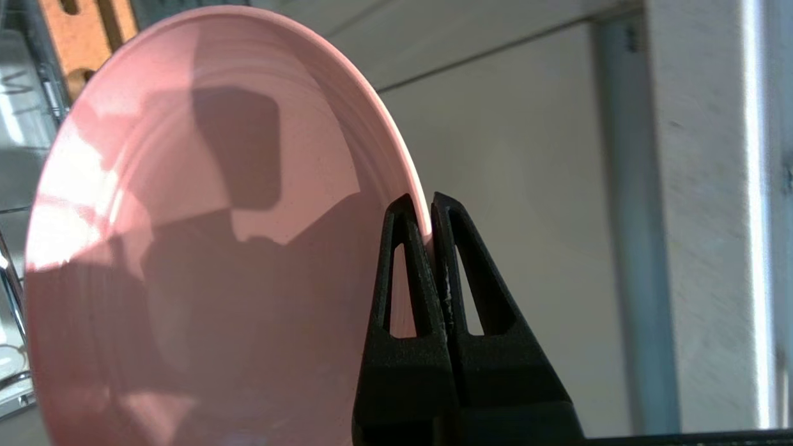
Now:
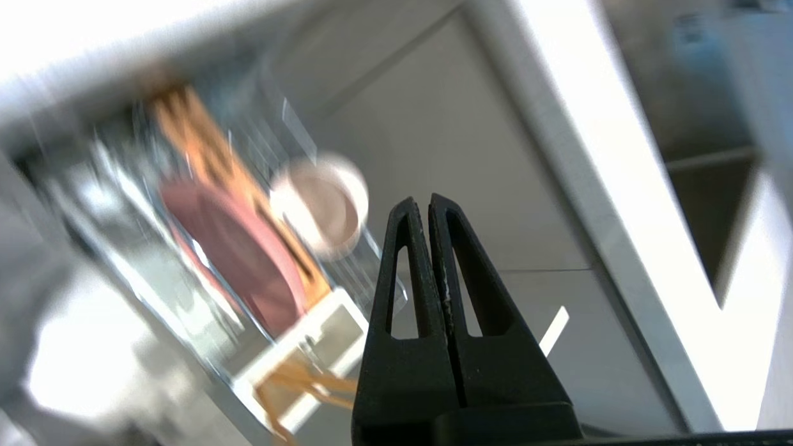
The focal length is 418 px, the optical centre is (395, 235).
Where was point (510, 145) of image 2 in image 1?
[584, 218]
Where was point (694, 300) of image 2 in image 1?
out of view
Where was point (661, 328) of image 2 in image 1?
out of view
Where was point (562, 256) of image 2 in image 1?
[587, 407]
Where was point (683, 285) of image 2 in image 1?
out of view
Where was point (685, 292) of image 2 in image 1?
out of view
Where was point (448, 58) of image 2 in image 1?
[545, 57]
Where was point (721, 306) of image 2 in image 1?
out of view
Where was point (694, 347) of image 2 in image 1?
out of view
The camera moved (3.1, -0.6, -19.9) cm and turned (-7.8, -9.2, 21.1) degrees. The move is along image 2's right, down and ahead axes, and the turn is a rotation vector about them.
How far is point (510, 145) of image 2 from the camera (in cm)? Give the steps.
In image 1: (584, 218)
Lens distortion: small
Corrected for the turn = (584, 218) rotated by (7.8, 9.2, -21.1) degrees = (644, 68)
Parallax in x = 644 - 510 = 134 px
Pixels from centre = 644 - 395 = 249 px
Depth = (focal length * move right - pixels from centre * move ahead) / parallax = (418 * 3.1 - 249 * (-19.9)) / 134 = (1295.8 - (-4955.1)) / 134 = 6250.9 / 134 = 46.6 cm
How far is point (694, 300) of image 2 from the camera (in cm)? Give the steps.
In image 1: out of view, so can't triangulate
Depth by eye: about 48.5 cm
